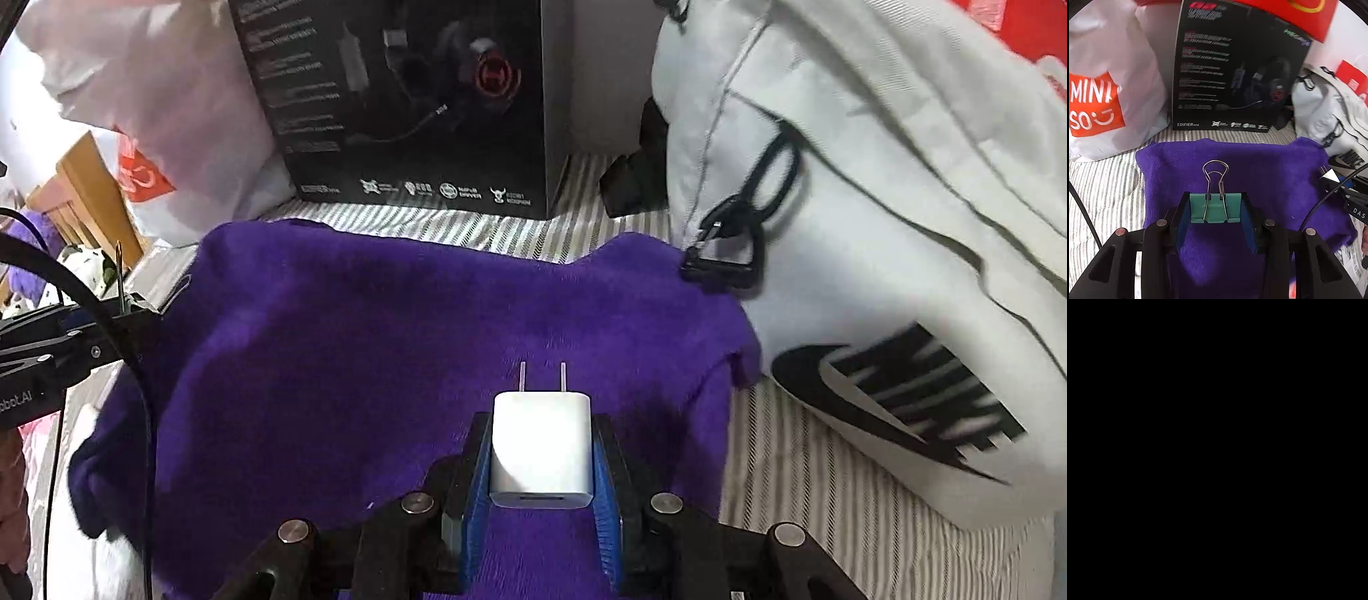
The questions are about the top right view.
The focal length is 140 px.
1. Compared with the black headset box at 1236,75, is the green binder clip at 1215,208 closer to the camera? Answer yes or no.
Yes
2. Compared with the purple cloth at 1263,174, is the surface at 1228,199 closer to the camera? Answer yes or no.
Yes
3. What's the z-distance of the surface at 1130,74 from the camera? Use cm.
10.1 cm
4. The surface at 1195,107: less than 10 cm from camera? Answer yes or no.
No
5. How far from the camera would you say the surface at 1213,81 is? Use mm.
198 mm
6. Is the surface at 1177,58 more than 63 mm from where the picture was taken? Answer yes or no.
Yes
